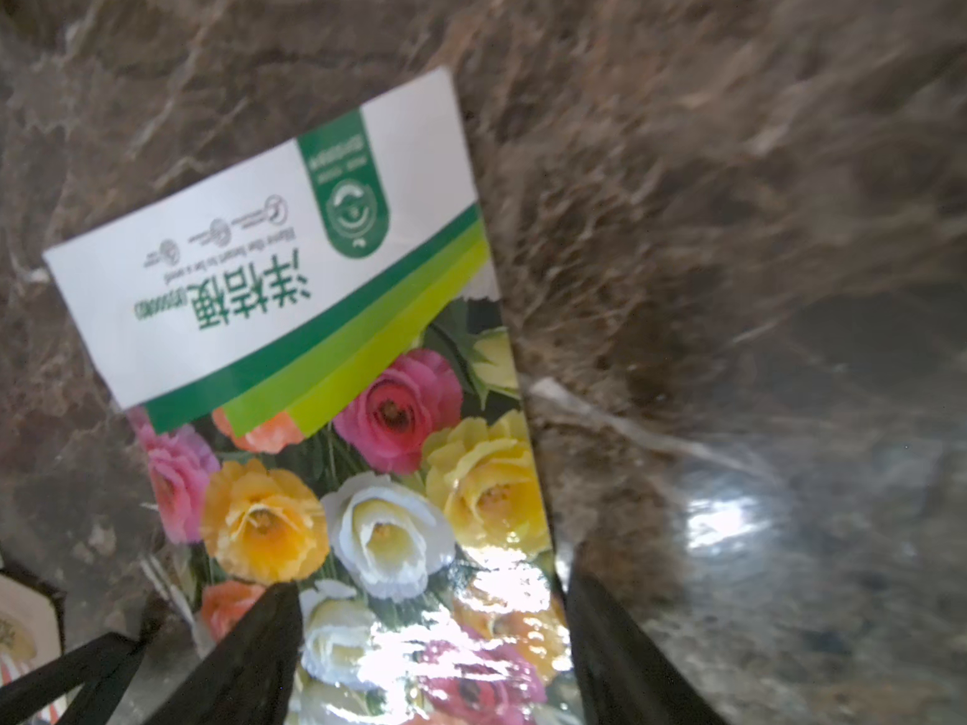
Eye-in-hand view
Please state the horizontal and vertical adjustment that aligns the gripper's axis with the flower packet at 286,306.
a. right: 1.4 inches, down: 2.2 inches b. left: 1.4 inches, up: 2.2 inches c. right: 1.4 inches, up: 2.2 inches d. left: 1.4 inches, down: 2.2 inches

b

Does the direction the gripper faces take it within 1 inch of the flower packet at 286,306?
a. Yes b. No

b

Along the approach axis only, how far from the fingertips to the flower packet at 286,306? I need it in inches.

1.3 inches

